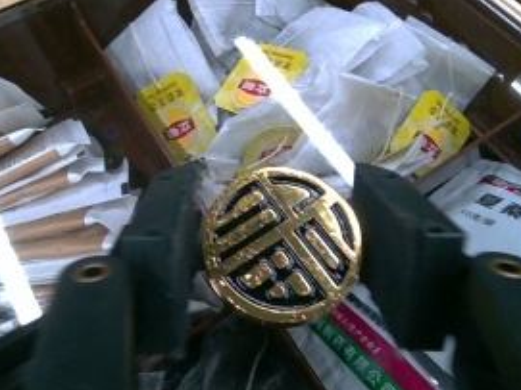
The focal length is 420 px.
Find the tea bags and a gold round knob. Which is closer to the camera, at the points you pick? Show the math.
Tea bags: at (331, 62), depth ≈ 14.5 cm
Gold round knob: at (283, 246), depth ≈ 8.7 cm
Comparison: 8.7 < 14.5
Closer: gold round knob
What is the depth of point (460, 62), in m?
0.159
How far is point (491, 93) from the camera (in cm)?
16.0
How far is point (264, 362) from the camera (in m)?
0.105
